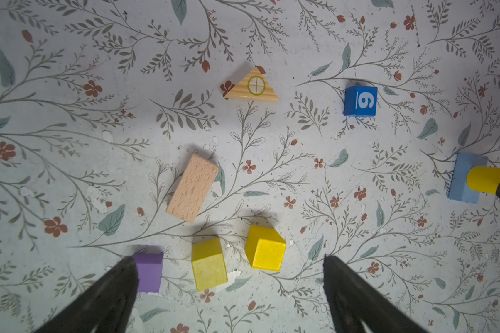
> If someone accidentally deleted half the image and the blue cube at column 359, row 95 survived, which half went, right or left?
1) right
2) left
2) left
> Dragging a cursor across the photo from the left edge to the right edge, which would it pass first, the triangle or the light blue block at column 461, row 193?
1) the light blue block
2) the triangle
2) the triangle
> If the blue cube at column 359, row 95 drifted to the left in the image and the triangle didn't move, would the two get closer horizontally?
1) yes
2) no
1) yes
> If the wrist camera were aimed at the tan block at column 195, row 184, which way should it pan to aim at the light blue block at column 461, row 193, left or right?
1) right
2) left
1) right
